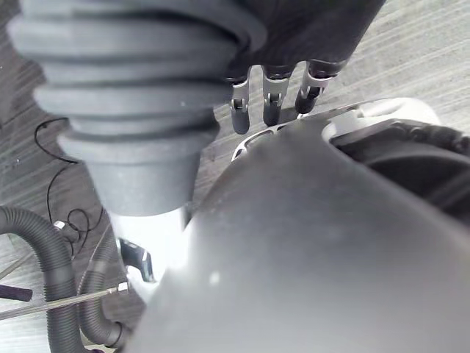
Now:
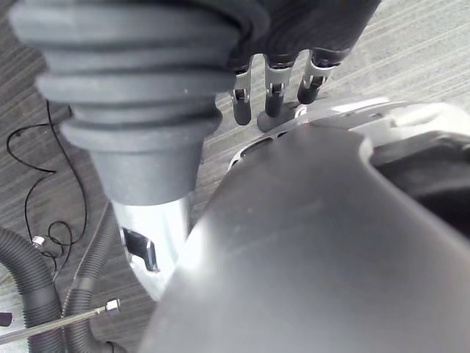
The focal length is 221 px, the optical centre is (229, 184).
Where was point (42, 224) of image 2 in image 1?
[62, 211]
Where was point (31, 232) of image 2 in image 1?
[51, 217]
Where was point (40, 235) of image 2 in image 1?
[61, 221]
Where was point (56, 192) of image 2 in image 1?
[77, 181]
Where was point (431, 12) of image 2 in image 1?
[446, 21]
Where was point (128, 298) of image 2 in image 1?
hidden
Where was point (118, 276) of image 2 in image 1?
hidden
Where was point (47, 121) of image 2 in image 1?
hidden
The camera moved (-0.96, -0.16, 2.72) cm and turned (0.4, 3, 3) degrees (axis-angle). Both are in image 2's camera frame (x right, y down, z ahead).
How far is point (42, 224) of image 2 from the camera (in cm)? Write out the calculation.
In image 1: (62, 211)
Lens distortion: small
Corrected for the turn = (62, 211) rotated by (-0.4, -3, -3) degrees = (45, 223)
Parallax in x = 45 - 42 = 3 px, too small to triangulate
Estimated depth ≈ 79.2 cm
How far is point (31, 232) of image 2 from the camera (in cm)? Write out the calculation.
In image 1: (51, 217)
Lens distortion: small
Corrected for the turn = (51, 217) rotated by (-0.4, -3, -3) degrees = (33, 230)
Parallax in x = 33 - 31 = 2 px, too small to triangulate
Estimated depth ≈ 80.7 cm
